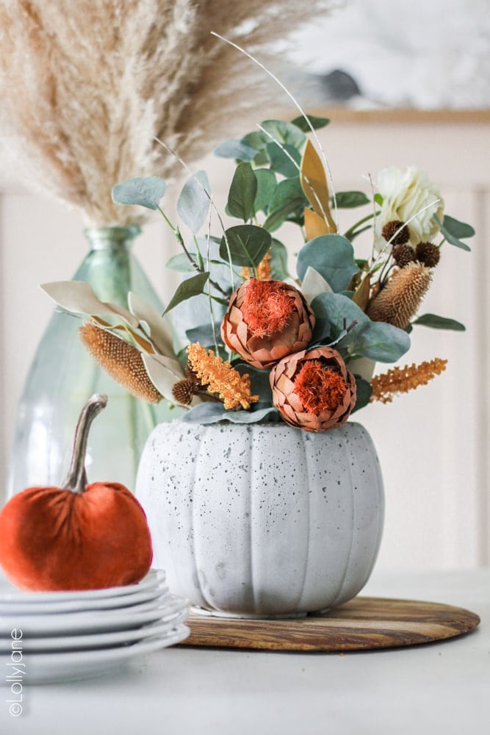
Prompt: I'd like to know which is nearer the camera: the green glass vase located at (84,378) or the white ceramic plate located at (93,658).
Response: white ceramic plate

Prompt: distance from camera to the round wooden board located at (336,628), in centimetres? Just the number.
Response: 105.2

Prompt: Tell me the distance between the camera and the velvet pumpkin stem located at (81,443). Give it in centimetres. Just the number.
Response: 96.8

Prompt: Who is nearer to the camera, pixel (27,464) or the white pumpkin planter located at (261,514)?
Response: white pumpkin planter located at (261,514)

